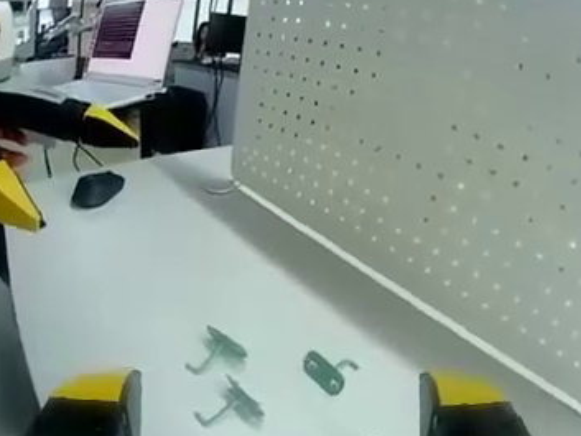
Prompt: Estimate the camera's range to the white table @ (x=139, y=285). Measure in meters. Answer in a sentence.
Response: The white table @ (x=139, y=285) sits 0.340 m from the camera.

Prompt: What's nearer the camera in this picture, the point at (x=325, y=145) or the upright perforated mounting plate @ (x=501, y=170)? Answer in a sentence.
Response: Between the point at (x=325, y=145) and the upright perforated mounting plate @ (x=501, y=170), the one closer to the camera is the upright perforated mounting plate @ (x=501, y=170).

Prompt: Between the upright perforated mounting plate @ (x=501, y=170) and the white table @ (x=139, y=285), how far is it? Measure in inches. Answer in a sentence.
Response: The distance separating the white table @ (x=139, y=285) and the upright perforated mounting plate @ (x=501, y=170) is roughly 14.8 in.

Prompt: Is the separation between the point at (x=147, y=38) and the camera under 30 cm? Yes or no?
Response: no

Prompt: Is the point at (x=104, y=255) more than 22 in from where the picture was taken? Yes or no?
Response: no

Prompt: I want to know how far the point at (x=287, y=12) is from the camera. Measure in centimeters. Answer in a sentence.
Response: The point at (x=287, y=12) sits 40.9 cm from the camera.

